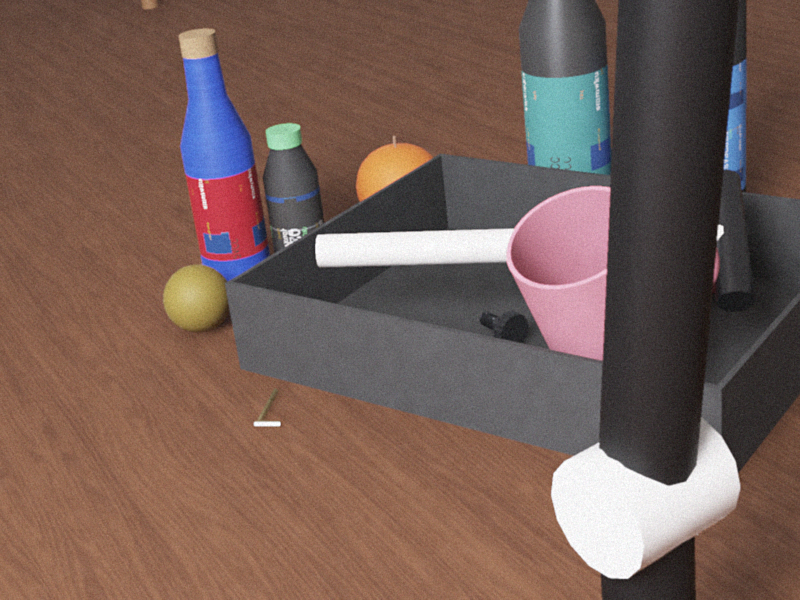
The distance of the hex key located at column 265, row 412 from the ball located at column 196, row 298 is about 0.15 meters.
The z-distance from the camera to the bottle located at column 290, row 187 is 1.16 meters.
The z-distance from the camera to the point at column 403, row 184 is 1.19 meters.
Seen from the camera, the ball located at column 196, row 298 lies at a depth of 1.09 meters.
Of the two, the hex key located at column 265, row 412 and the point at column 606, row 6, the one nearest the camera is the hex key located at column 265, row 412.
